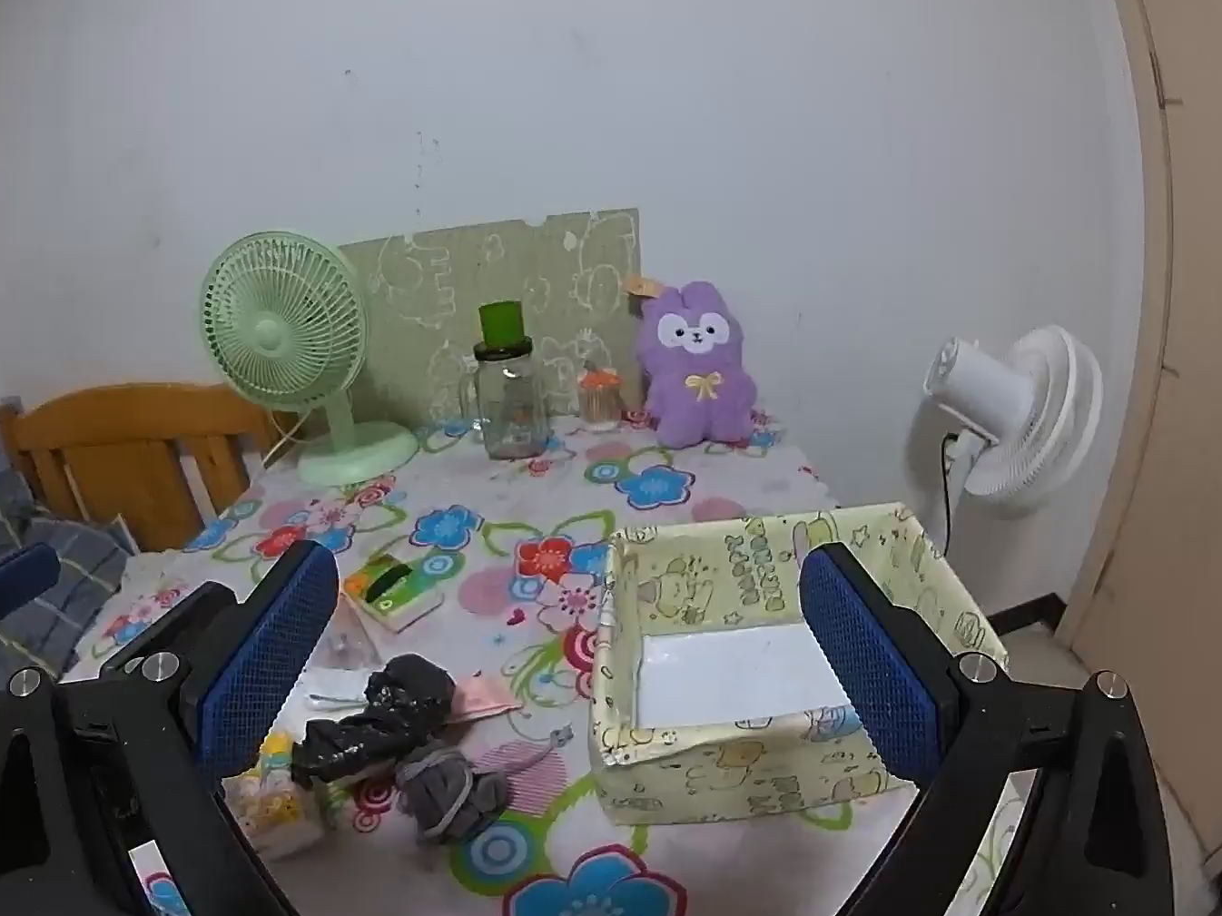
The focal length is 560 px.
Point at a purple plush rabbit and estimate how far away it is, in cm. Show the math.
Position in the image: (690, 340)
Endpoints: (647, 373), (741, 358)
Size in pixels = sqrt((741 - 647)^2 + (373 - 358)^2) = 95 px
True size: about 12.0 cm
Depth = focal length * true size / size in pixels = 560 * 12.0 / 95 = 70.7 cm
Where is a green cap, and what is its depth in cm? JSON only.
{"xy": [504, 328], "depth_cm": 64.8}
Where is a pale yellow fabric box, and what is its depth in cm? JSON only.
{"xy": [731, 574], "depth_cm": 32.8}
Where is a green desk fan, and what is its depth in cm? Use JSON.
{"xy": [281, 311], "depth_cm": 54.6}
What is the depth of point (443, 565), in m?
0.483
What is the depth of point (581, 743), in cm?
28.6
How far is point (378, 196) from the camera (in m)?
0.728
